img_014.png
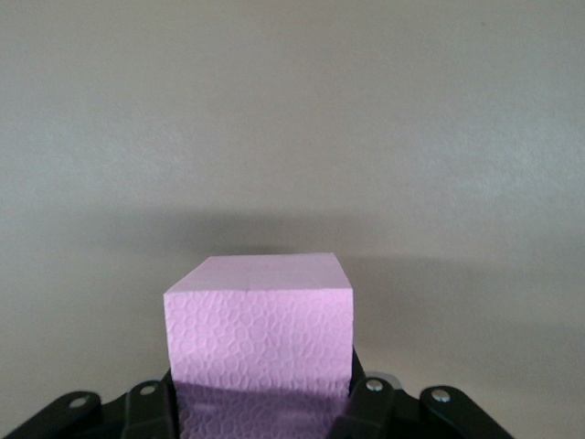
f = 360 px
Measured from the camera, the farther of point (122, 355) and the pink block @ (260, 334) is point (122, 355).
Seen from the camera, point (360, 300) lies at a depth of 9.8 inches.
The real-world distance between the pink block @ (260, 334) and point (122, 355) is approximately 9.1 inches.
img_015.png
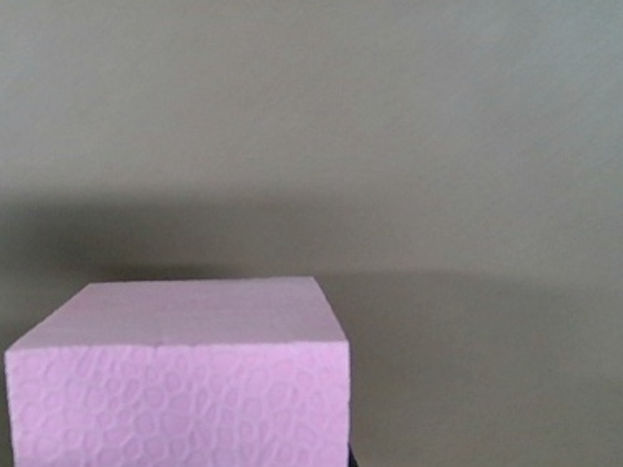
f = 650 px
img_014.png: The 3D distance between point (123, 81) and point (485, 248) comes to 11.4 inches.
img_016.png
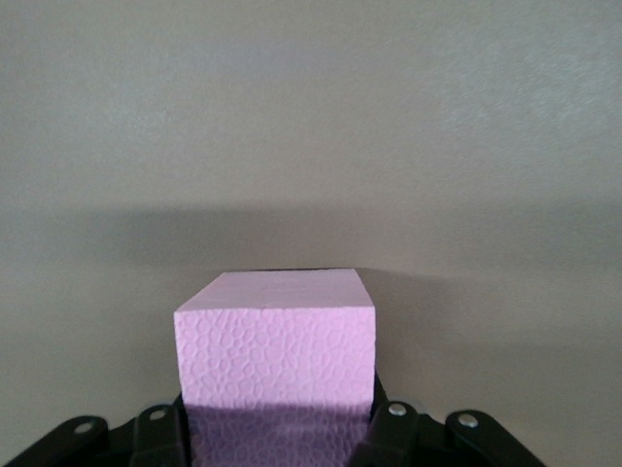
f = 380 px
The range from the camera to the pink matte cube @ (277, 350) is 4.3 inches.
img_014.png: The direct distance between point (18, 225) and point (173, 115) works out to 6.7 inches.
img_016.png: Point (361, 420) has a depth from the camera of 4.4 inches.
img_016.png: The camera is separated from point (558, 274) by 6.6 inches.
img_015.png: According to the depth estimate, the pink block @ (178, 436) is 4.3 inches from the camera.
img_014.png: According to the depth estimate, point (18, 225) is 11.8 inches from the camera.
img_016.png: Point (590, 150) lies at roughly 6.1 inches from the camera.
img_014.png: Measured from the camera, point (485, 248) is 9.1 inches away.
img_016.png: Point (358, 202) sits 6.8 inches from the camera.
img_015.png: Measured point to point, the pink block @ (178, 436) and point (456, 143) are 6.4 inches apart.
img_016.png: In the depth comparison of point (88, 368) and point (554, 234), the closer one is point (554, 234).
